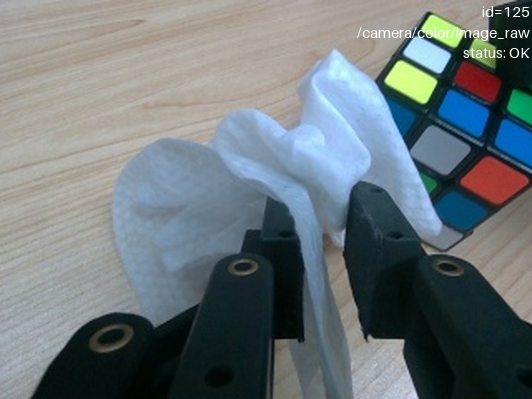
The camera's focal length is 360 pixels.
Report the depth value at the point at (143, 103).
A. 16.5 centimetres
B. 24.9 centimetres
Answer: A
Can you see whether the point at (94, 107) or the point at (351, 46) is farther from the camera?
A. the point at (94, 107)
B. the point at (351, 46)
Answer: B
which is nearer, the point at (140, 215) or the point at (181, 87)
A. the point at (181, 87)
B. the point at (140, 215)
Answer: B
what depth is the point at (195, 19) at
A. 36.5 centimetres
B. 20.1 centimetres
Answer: B
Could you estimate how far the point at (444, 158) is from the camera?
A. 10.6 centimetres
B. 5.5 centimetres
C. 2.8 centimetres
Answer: A
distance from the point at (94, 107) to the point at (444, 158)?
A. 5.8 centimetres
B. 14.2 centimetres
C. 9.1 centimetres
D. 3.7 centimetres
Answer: B
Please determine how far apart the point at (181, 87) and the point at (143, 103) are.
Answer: 2.0 centimetres
